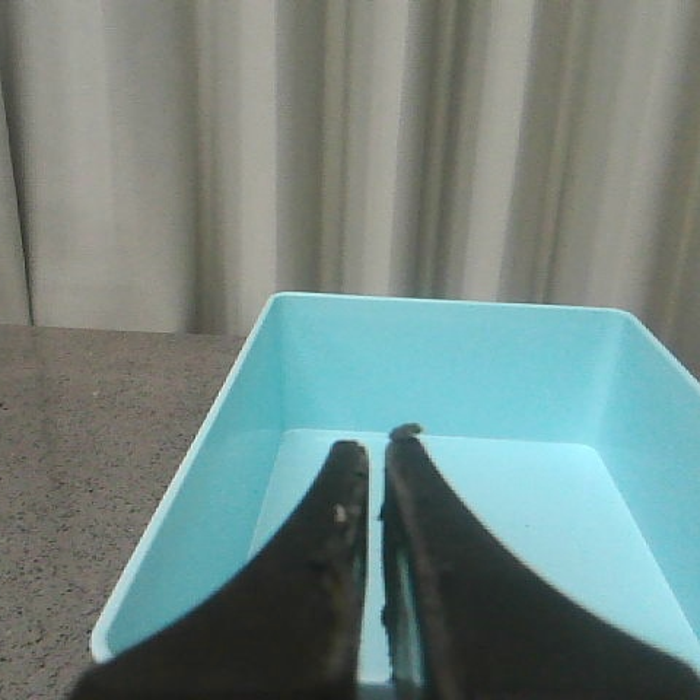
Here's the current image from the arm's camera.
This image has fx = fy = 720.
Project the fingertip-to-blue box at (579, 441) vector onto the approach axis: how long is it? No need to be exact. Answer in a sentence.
The along-axis distance from the fingertips to the blue box works out to 34 centimeters.

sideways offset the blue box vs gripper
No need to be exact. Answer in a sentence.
Measured left/right from the fingertips, the blue box sits 15 centimeters to the right.

